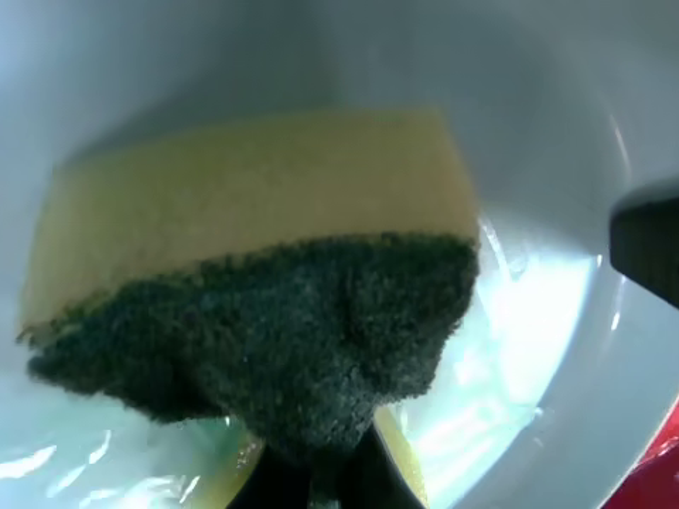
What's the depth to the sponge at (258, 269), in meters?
0.068 meters

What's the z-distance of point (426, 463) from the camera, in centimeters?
12.4 centimeters

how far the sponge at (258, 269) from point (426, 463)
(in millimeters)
85 millimeters

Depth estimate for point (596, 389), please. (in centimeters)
12.6 centimeters

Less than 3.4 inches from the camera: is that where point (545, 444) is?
no

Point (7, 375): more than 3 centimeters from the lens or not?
yes

